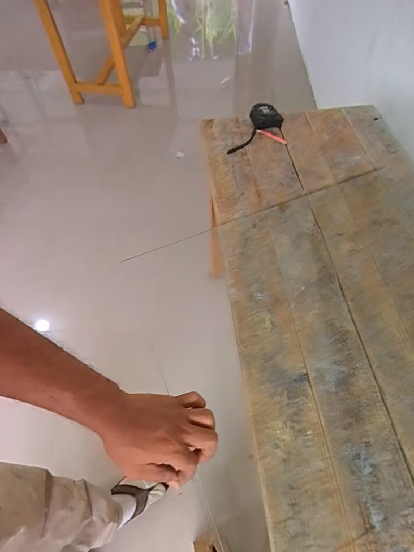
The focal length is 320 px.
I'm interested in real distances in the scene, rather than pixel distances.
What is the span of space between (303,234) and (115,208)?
4.765 feet

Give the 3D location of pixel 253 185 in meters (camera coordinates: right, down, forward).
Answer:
(0.102, -0.198, 0.707)

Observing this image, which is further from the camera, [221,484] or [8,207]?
[8,207]

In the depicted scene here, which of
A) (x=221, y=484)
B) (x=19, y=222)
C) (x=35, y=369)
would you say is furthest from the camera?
(x=19, y=222)

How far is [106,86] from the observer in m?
1.921

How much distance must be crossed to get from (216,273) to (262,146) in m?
0.612

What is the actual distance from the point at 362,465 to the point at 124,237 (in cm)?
152.6

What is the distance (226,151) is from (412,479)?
69.9cm

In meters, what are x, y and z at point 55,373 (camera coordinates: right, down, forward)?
(-0.166, 0.107, 0.354)

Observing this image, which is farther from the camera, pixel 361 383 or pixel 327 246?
pixel 327 246

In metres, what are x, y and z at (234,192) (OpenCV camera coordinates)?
(0.061, -0.182, 0.699)

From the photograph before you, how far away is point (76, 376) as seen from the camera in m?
0.368

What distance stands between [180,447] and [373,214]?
0.563 m

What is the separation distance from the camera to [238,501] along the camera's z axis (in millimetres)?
1024

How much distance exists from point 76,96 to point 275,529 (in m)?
2.183

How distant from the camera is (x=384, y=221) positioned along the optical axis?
0.639 meters

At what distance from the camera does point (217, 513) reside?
100.7 centimetres

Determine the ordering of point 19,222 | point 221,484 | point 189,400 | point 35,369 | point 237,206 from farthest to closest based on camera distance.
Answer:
point 19,222 > point 221,484 > point 237,206 > point 189,400 > point 35,369

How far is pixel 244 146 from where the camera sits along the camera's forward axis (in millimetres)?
776

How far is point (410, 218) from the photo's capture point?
63.9cm

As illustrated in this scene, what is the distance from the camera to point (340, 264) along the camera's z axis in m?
0.592

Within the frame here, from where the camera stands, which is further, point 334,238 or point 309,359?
point 334,238

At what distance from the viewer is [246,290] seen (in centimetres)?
57.3
